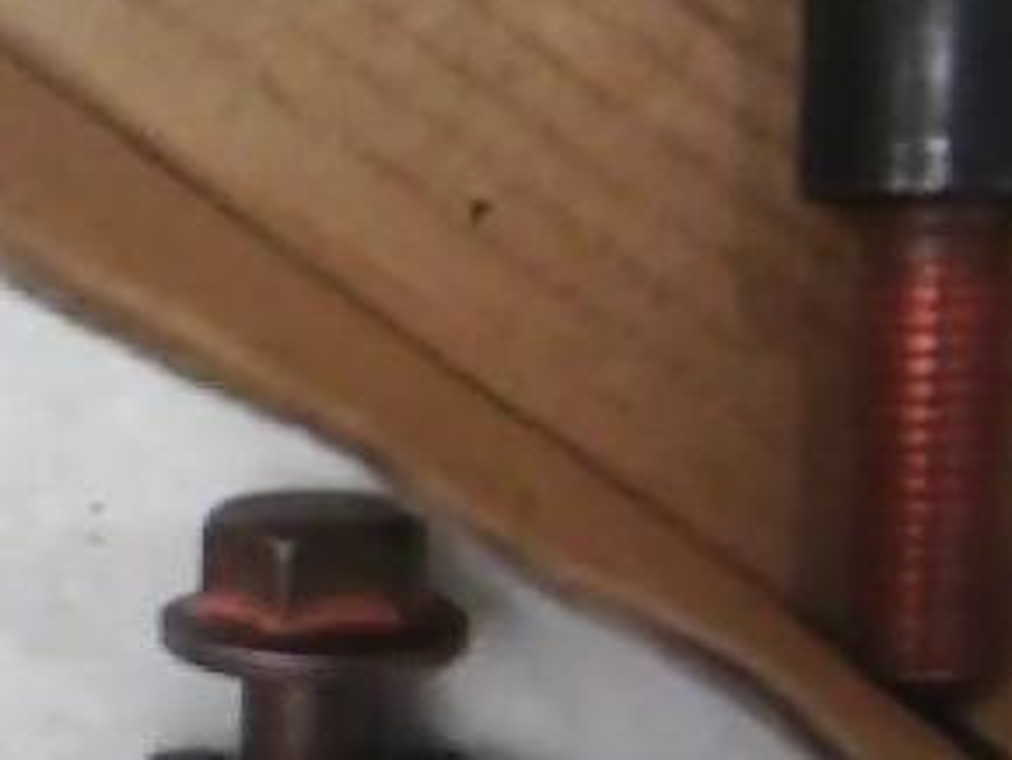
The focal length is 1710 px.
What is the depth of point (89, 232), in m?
0.091
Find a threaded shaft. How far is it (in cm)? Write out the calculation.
Position in the image: (943, 260)
Edges: (928, 691), (943, 204)
Apparent size = sqrt((943 - 928)**2 + (691 - 204)**2) = 487 px
Actual size ~ 3.1 cm
Depth = focal length * actual size / apparent size = 1710 * 3.1 / 487 = 10.9 cm
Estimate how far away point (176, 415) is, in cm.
12.1
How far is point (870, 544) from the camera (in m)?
0.114
